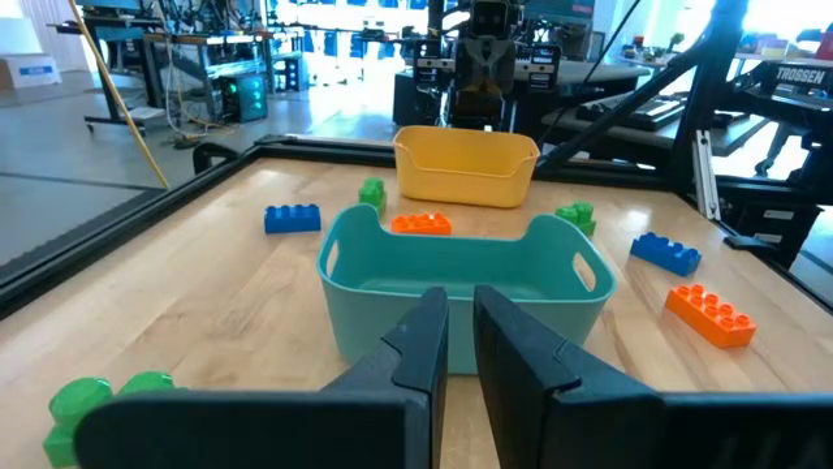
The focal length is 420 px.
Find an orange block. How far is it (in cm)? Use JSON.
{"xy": [726, 327], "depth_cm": 34.4}
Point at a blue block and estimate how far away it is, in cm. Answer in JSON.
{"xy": [672, 255], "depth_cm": 45.9}
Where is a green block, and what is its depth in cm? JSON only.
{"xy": [371, 190], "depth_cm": 54.9}
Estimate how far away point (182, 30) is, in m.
3.859
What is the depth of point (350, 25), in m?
4.384
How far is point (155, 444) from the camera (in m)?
0.036
